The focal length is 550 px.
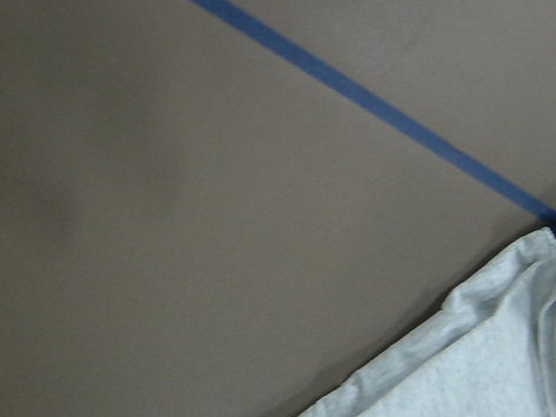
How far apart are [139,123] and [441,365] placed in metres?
0.21

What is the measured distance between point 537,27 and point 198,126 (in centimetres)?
22.3

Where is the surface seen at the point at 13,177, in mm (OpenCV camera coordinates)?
(-107, -13, 221)

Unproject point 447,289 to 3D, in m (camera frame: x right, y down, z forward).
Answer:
(0.096, 0.046, 0.314)

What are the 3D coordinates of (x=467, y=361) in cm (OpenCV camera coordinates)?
(10.7, 8.6, 31.4)

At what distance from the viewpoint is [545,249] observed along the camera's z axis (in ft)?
1.11

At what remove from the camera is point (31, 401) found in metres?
0.23

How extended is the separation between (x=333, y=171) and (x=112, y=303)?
0.407 ft

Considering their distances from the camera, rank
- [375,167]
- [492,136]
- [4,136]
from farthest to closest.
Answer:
1. [492,136]
2. [375,167]
3. [4,136]

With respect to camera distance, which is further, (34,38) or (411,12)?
(411,12)

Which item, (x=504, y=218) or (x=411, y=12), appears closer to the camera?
(x=411, y=12)

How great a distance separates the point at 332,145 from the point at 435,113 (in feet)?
0.22

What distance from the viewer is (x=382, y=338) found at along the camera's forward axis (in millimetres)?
298

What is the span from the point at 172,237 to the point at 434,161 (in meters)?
0.15

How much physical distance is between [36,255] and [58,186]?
30 millimetres

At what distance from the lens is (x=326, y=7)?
0.27m

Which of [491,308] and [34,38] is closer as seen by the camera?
[34,38]

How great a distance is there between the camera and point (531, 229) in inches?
13.34

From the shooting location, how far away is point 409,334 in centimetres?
30.4

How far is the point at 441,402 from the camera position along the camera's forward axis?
30.8 centimetres

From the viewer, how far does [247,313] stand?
0.870ft

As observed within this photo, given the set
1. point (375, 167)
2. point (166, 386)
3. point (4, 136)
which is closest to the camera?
point (4, 136)

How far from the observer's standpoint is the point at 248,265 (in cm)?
26.4
